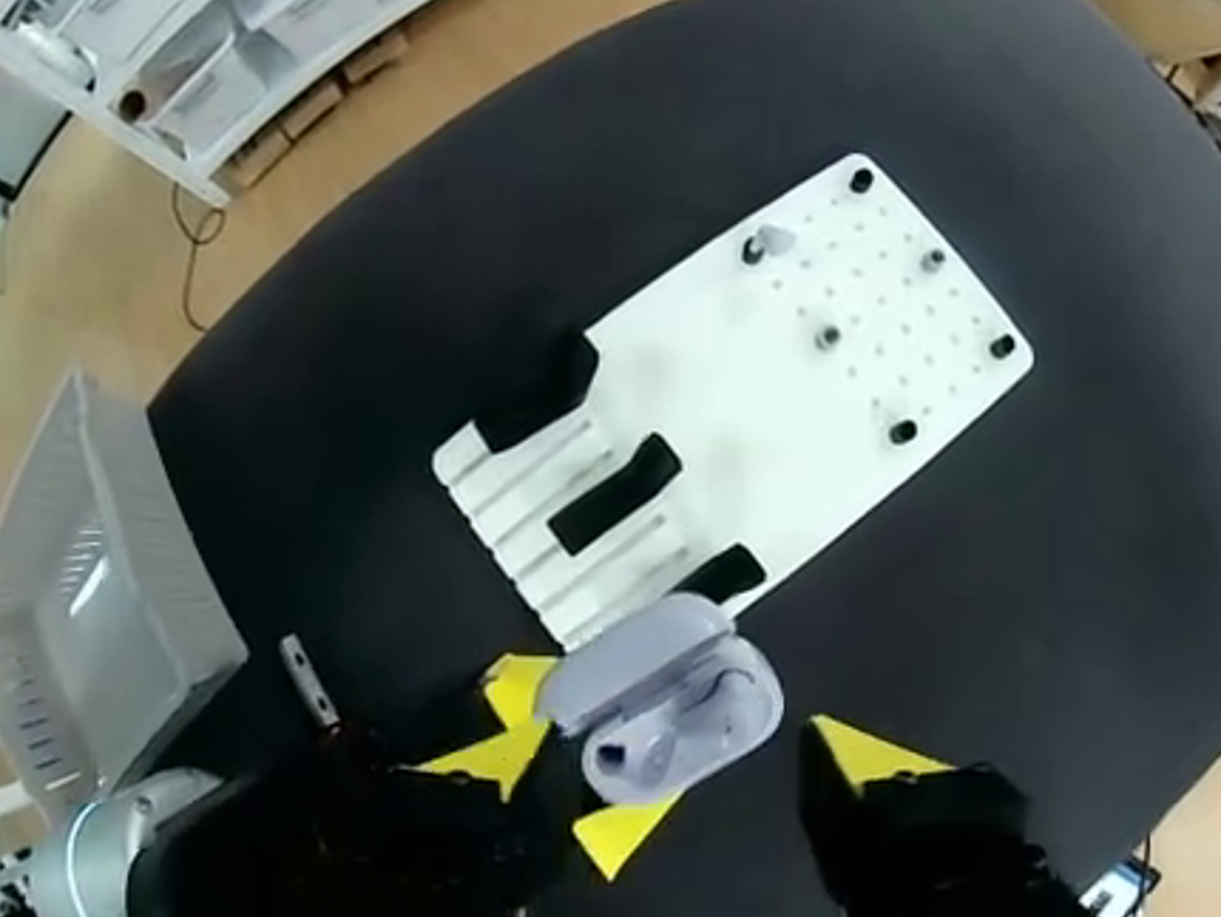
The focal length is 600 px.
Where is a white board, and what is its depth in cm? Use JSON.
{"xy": [779, 367], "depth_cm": 29.3}
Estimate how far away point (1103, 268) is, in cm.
30.1
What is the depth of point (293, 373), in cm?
29.9
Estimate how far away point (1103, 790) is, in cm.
29.6
